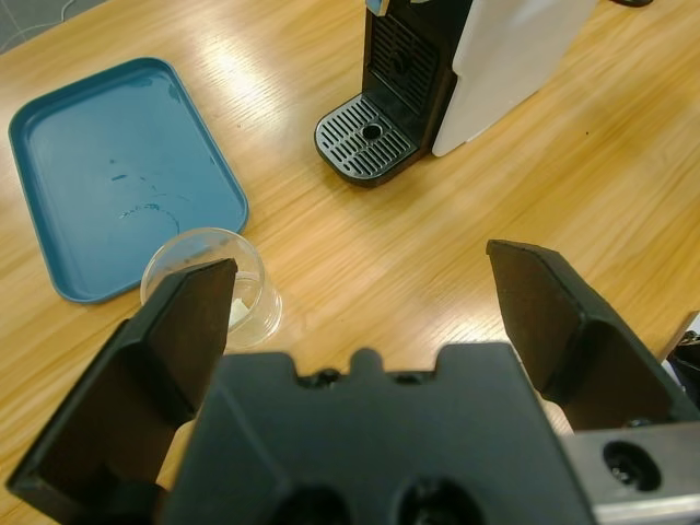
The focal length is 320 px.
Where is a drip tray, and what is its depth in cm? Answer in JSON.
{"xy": [358, 139], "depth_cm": 30.5}
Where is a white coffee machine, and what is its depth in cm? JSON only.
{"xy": [451, 65], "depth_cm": 22.6}
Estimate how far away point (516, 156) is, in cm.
34.1
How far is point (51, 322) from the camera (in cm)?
26.4
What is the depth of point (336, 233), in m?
0.30
